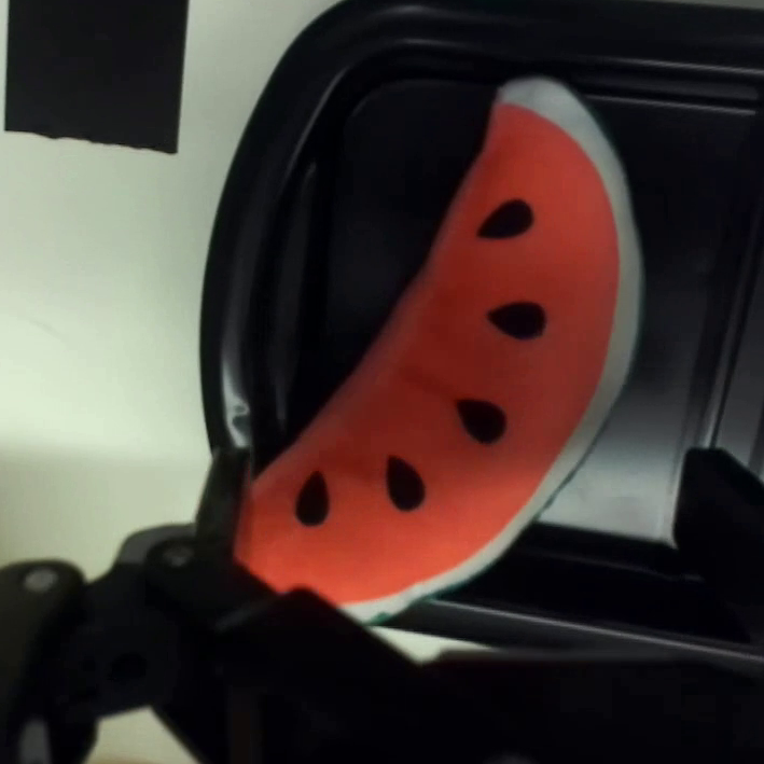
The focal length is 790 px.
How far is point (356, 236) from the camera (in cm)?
20.7
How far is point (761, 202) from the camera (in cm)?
19.0
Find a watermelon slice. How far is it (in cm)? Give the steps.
Location: (433, 458)
Edge pixels: (390, 318), (590, 444)
Span in pixels = √((590 - 390)² + (444 - 318)²) = 236 px
Real span ≈ 5.1 cm
Distance from the camera = focal length · real span / span in pixels = 790 · 5.1 / 236 = 17.1 cm
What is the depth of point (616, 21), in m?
0.17
